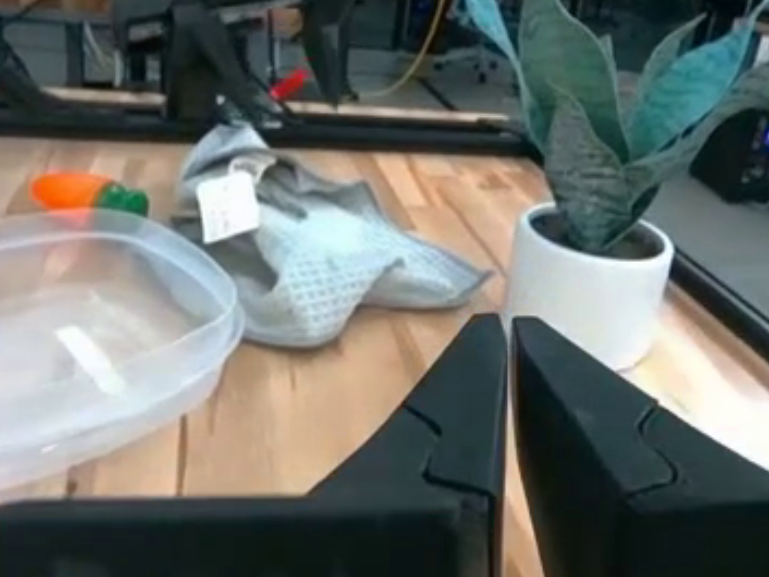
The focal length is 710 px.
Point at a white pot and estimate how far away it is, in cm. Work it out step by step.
Pixel: (593, 292)
Opposite edges: (511, 271), (660, 302)
Apparent size = sqrt((660 - 511)^2 + (302 - 271)^2) = 152 px
Physical size: about 9.3 cm
Distance = focal length * physical size / apparent size = 710 * 9.3 / 152 = 43.4 cm
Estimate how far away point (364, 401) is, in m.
0.37
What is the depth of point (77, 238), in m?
0.41
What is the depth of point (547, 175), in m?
0.42
